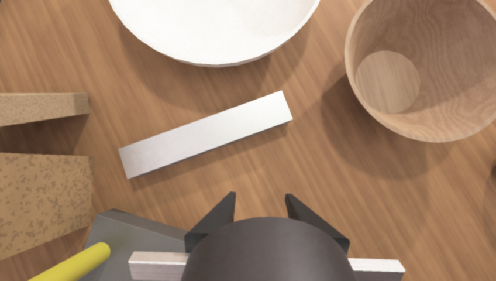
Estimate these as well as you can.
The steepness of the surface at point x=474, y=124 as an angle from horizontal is 60°.
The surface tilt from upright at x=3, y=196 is 0°.
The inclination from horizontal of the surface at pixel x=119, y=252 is 0°.
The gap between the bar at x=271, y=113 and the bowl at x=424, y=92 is 2 inches.
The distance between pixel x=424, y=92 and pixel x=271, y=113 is 6 inches.
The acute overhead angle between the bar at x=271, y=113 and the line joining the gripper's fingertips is 22°.
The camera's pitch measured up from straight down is 6°.
